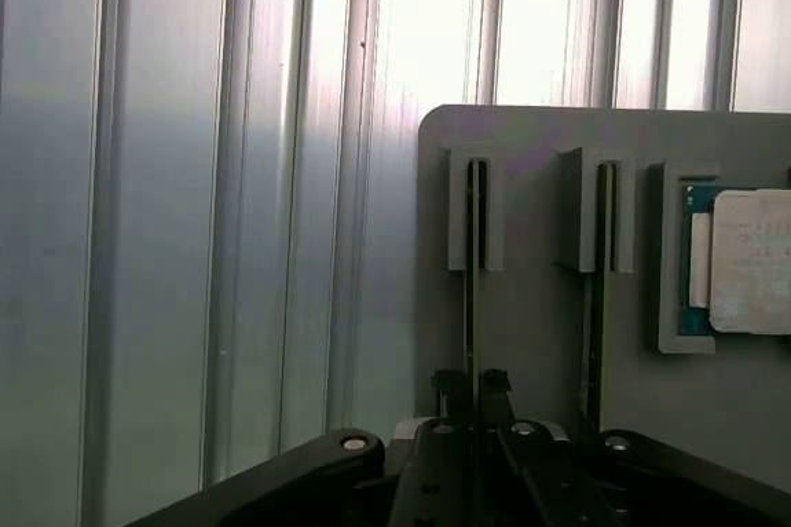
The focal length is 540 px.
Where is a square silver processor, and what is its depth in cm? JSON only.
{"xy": [772, 282], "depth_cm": 15.9}
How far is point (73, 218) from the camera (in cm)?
17.3
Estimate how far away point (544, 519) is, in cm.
7.6
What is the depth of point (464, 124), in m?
0.17
